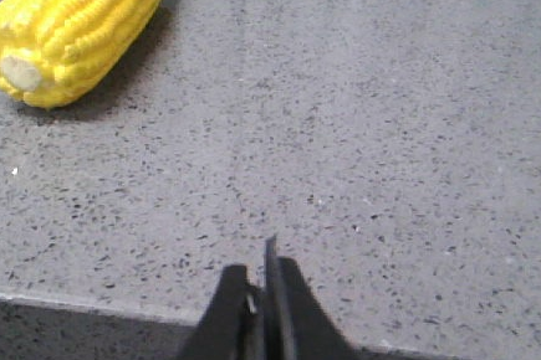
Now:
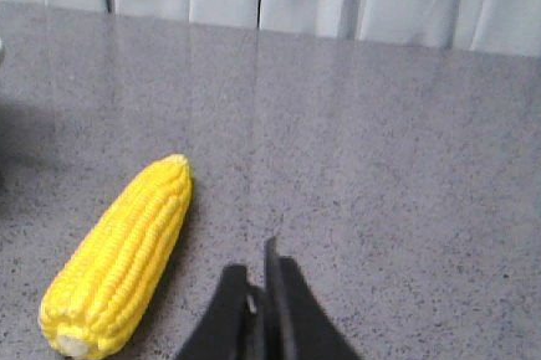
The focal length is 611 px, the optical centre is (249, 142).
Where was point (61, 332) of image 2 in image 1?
[5, 55]
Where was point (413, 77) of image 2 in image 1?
out of view
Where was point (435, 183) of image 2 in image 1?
out of view
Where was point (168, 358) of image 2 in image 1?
[146, 112]
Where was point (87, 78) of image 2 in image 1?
out of view
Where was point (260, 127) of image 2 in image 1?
out of view
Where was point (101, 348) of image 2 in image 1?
[58, 78]
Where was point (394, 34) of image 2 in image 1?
out of view
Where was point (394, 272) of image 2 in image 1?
[417, 48]
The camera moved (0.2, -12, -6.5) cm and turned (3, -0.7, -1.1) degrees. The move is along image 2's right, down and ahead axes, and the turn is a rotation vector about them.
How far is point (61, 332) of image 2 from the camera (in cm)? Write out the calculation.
Match in image 1: (5, 55)
Lens distortion: small
Corrected for the turn = (5, 55) rotated by (-3, 0.7, 1.1) degrees = (16, 83)
Shift in y = 83 - 332 = -249 px
Pixels from centre = 83 - 142 = -59 px
Depth = (focal length * move down - pixels from centre * move ahead) / shift = (611 * (-12) - (-59) * (-6.5)) / (-249) = (-7332 - 383.5) / (-249) = -7715.5 / (-249) = 31.0 cm
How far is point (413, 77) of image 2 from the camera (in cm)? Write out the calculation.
Match in image 1: out of view, so can't triangulate
Estimated depth ~ 68.1 cm
